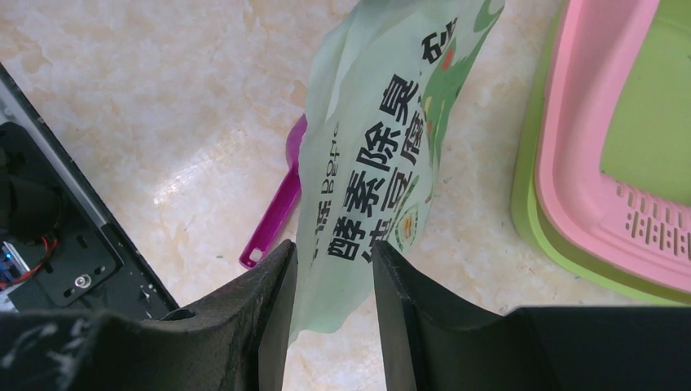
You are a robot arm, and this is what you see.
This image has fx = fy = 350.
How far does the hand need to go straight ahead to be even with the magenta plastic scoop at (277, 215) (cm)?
14.6 centimetres.
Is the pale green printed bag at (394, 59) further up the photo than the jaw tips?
Yes.
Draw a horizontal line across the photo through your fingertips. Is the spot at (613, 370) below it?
Yes.
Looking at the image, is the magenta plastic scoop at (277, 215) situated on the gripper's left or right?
Left.
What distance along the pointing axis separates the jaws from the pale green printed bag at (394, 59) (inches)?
2.8 inches.
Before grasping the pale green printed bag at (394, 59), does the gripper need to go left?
No.
